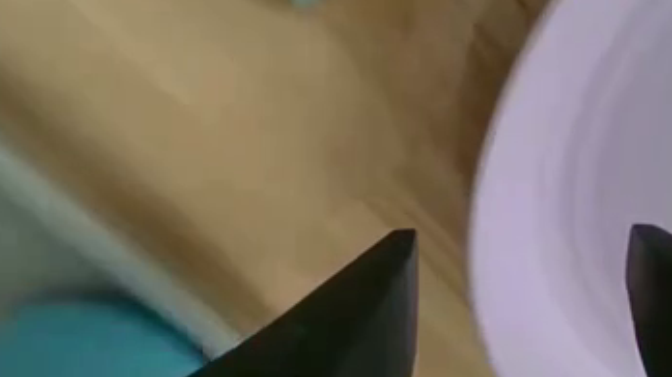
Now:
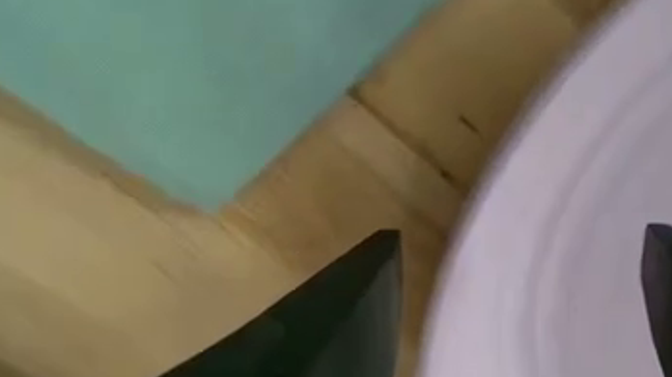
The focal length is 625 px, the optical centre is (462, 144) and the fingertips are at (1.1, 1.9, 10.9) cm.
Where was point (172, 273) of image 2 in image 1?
[261, 64]
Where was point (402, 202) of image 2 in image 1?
[473, 18]
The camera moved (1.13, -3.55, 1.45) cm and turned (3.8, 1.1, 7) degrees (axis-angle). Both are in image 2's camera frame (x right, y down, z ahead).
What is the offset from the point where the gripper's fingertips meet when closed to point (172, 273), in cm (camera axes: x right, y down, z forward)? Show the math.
In image 1: (261, 64)
Lens distortion: small
Corrected for the turn = (261, 64) rotated by (-3.8, -1.1, -7) degrees = (243, 131)
Parallax in y = 131 - 273 = -142 px
Pixels from centre = 131 - 144 = -13 px
Depth = (focal length * move down - pixels from centre * move ahead) / parallax = (625 * (-3.55) - (-13) * 1.45) / (-142) = (-2218.75 - (-18.85)) / (-142) = -2199.9 / (-142) = 15.5 cm
Right of the camera = (x - centre x) * depth / focal length = (172 - 462) * 15.5 / 625 = -7.2 cm
Down from the camera = (y - centre y) * depth / focal length = (273 - 144) * 15.5 / 625 = 3.2 cm
From the fingertips = (right, down, depth) - fingertips = (-7.2, 3.2, 15.5) - (1.1, 1.9, 10.9) = (-8.3, 1.3, 4.6) cm
If I closed now, would that point be between the fingertips? no
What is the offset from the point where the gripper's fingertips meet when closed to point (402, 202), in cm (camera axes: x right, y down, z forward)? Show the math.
In image 1: (473, 18)
Lens distortion: small
Corrected for the turn = (473, 18) rotated by (-3.8, -1.1, -7) degrees = (448, 61)
Parallax in y = 61 - 202 = -141 px
Pixels from centre = 61 - 144 = -83 px
Depth = (focal length * move down - pixels from centre * move ahead) / parallax = (625 * (-3.55) - (-83) * 1.45) / (-141) = (-2218.75 - (-120.35)) / (-141) = -2098.4 / (-141) = 14.9 cm
Right of the camera = (x - centre x) * depth / focal length = (402 - 462) * 14.9 / 625 = -1.4 cm
Down from the camera = (y - centre y) * depth / focal length = (202 - 144) * 14.9 / 625 = 1.4 cm
From the fingertips = (right, down, depth) - fingertips = (-1.4, 1.4, 14.9) - (1.1, 1.9, 10.9) = (-2.5, -0.5, 4.0) cm
If I closed now, would that point be between the fingertips? no
